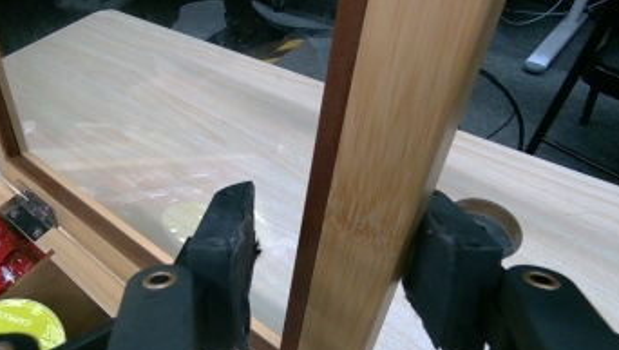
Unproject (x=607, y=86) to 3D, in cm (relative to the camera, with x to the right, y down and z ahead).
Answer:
(56.9, -16.9, 78.2)

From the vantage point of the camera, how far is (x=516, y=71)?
1464 mm

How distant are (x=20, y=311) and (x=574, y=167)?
1.31 m

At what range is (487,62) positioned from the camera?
4.966 feet

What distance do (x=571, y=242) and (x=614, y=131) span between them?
49.18 inches

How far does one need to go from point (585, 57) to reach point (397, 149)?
37.56 inches

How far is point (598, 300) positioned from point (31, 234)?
1.029 feet

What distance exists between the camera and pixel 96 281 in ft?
0.55

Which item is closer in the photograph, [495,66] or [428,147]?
[428,147]

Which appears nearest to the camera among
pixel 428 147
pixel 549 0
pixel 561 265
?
pixel 428 147

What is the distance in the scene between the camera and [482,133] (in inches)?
49.94

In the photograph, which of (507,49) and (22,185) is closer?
(22,185)

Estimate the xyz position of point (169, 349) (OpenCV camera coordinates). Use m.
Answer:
(-0.019, 0.023, 0.051)

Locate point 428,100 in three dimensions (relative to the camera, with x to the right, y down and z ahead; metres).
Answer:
(0.019, -0.012, 0.064)

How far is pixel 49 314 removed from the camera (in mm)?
161

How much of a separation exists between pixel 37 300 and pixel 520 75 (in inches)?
63.20

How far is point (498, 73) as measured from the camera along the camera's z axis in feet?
4.81

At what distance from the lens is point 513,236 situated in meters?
0.26

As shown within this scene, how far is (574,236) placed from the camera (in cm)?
26.2

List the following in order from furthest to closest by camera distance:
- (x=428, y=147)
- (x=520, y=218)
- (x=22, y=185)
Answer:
1. (x=520, y=218)
2. (x=22, y=185)
3. (x=428, y=147)

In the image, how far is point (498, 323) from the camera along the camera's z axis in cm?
6.8

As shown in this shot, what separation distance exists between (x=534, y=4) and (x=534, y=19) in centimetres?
10.9
